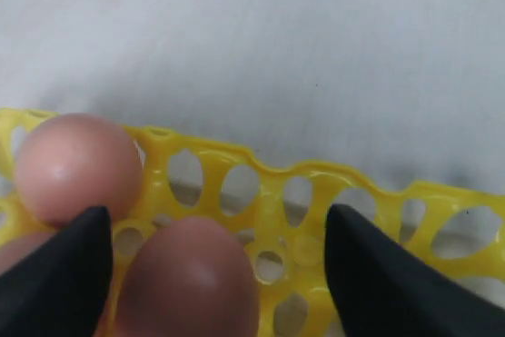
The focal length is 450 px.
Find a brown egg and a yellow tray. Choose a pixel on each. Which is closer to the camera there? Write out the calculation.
Brown egg: at (78, 161), depth ~ 14.5 cm
Yellow tray: at (278, 242), depth ~ 17.6 cm
Depths: 14.5 < 17.6
Closer to the camera: brown egg
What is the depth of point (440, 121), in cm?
24.7
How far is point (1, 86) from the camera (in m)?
0.241
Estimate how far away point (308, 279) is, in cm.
16.6
